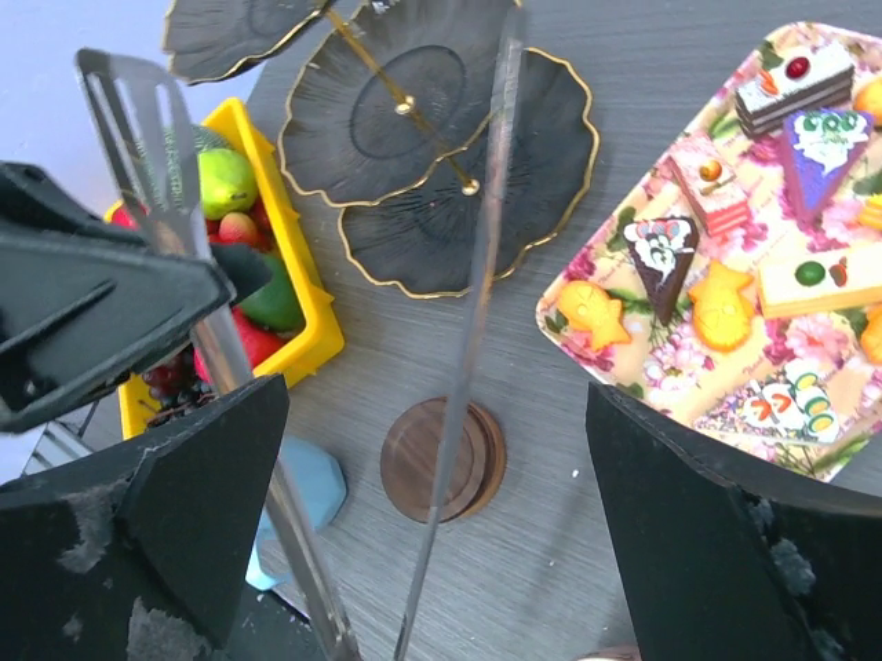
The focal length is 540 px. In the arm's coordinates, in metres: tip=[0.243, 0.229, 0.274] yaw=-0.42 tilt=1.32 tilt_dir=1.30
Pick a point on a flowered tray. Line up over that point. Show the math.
Flowered tray: at (709, 389)
Going straight down, the gripper lands at: (625, 492)
Gap right in the picture: about 0.062 m
Gap up in the picture: about 0.062 m
Picture right, in the arm's axes = (cos(yaw), sin(yaw)) = (cos(-0.42), sin(-0.42)) = (0.913, -0.408)
Picture up, in the arm's axes = (-sin(yaw), cos(yaw)) = (0.408, 0.913)
Move = gap right * picture right + gap up * picture up = 0.062 * (0.913, -0.408) + 0.062 * (0.408, 0.913) = (0.082, 0.031) m
Target = tip + move = (0.243, 0.229) + (0.082, 0.031) = (0.325, 0.260) m
Length of the move = sqrt(0.082^2 + 0.031^2) = 0.088 m
Lined up before the move (within 0.02 m)? 0.088 >= 0.02, so no
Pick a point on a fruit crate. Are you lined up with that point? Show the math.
Fruit crate: at (317, 343)
Going straight down, the gripper lands at: (625, 492)
Gap right in the picture: about -0.235 m
Gap up in the picture: about 0.132 m
Picture right, in the arm's axes = (cos(yaw), sin(yaw)) = (cos(-0.42), sin(-0.42)) = (0.913, -0.408)
Picture up, in the arm's axes = (-sin(yaw), cos(yaw)) = (0.408, 0.913)
Move = gap right * picture right + gap up * picture up = -0.235 * (0.913, -0.408) + 0.132 * (0.408, 0.913) = (-0.161, 0.216) m
Target = tip + move = (0.243, 0.229) + (-0.161, 0.216) = (0.082, 0.445) m
Length of the move = sqrt((-0.161)^2 + 0.216^2) = 0.269 m
Lined up (within 0.02 m)? 0.269 >= 0.02, so no
